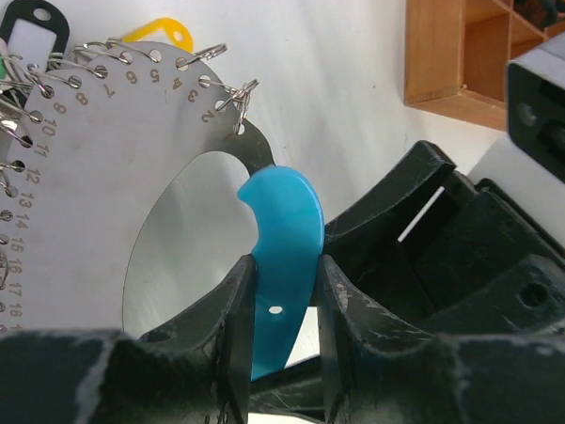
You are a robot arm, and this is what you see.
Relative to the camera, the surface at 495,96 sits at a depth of 13.0 in.
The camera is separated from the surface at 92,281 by 5.6 in.
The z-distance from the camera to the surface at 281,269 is 5.7 in.
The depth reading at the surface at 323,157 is 10.2 in.
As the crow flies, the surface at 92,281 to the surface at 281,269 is 2.9 in.
